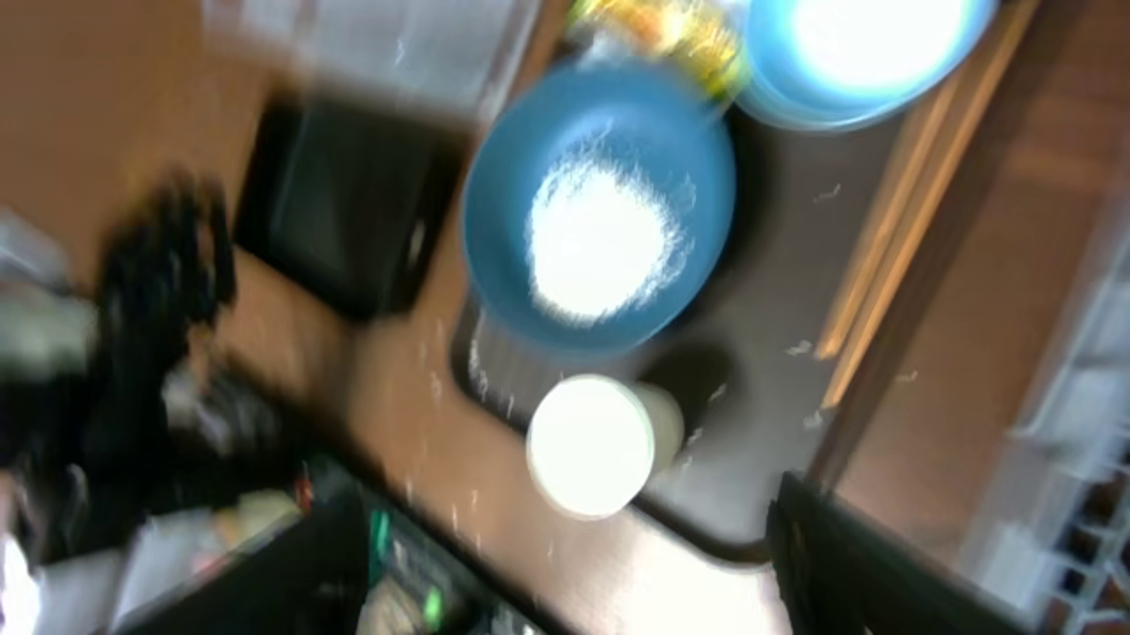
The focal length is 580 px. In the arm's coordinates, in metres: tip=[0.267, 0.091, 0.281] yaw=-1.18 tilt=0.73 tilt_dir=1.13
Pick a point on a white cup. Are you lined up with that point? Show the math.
White cup: pixel (606, 425)
Where the gripper would land if it went straight down: (810, 409)
Offset right in the image ≈ -0.095 m
Offset up in the image ≈ -0.008 m
Image right, in the arm's axes = (cos(yaw), sin(yaw)) = (cos(-1.18), sin(-1.18)) = (0.381, -0.925)
Image up, in the arm's axes = (-sin(yaw), cos(yaw)) = (0.925, 0.381)
Move = offset right × image right + offset up × image up = -0.095 × (0.381, -0.925) + (-0.008) × (0.925, 0.381) = (-0.044, 0.085) m
Goal = tip + move = (0.267, 0.091) + (-0.044, 0.085) = (0.223, 0.176) m
Distance to move = √((-0.044)² + 0.085²) = 0.096 m
Lined up (within 0.02 m)? 0.096 ≥ 0.02, so no
